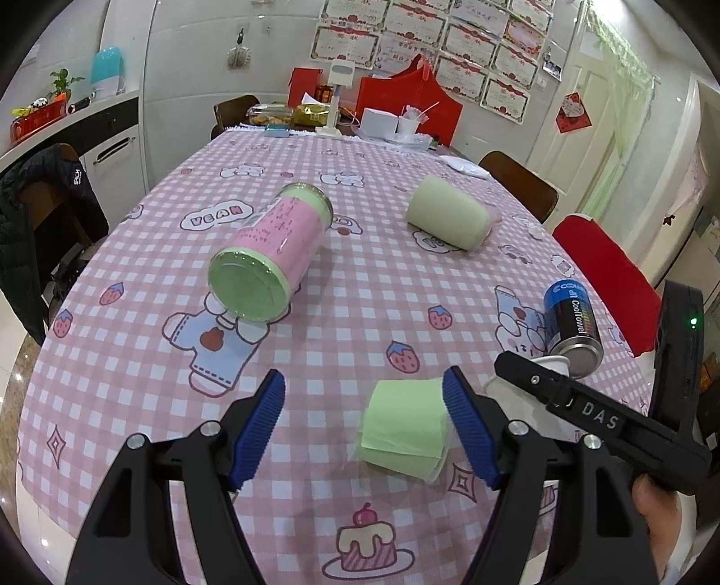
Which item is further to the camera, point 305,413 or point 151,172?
point 151,172

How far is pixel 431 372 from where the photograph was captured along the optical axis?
0.21 m

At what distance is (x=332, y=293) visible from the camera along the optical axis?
256 mm

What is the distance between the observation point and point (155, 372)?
15.7 cm

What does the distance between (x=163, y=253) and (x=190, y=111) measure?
3.995 ft

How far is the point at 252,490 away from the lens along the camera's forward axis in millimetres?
124

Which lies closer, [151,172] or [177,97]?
[177,97]

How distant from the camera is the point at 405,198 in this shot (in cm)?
45.8

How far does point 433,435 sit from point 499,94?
5.032 feet

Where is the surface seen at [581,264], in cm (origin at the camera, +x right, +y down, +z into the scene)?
(62.8, -8.6, 60.2)

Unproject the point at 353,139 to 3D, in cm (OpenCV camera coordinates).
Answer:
(-1.9, -43.2, 70.1)

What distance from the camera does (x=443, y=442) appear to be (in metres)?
0.12

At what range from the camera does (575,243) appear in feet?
2.02

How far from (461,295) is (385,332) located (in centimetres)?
11.5

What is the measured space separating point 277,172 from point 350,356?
36.3 cm

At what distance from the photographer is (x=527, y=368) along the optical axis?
0.14 meters

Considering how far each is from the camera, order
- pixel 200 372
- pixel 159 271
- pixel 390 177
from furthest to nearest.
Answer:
pixel 390 177 > pixel 159 271 > pixel 200 372

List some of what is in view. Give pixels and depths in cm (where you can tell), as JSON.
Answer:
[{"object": "potted plant", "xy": [62, 85]}, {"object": "table", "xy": [341, 279], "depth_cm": 27.3}, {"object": "dark jacket", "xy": [31, 234]}, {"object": "tissue box", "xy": [378, 122], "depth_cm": 76.8}, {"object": "counter", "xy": [85, 113]}, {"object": "red paper ornament", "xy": [573, 112]}]
